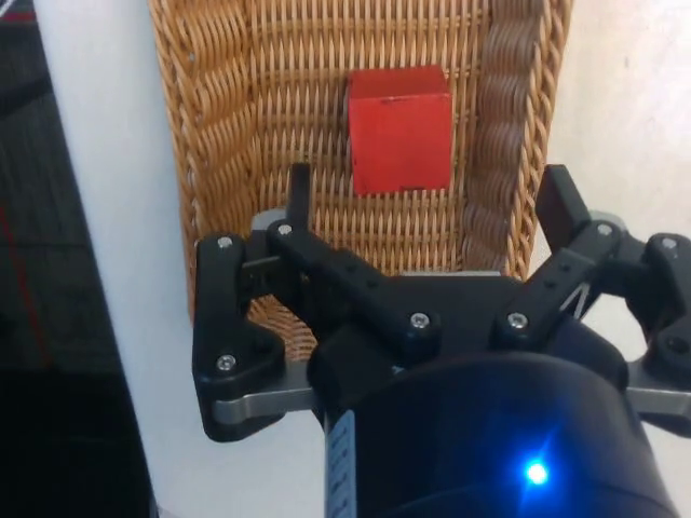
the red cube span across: 4.9 cm
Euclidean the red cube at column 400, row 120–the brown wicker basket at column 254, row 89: 9.4 cm
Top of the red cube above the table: 6.4 cm
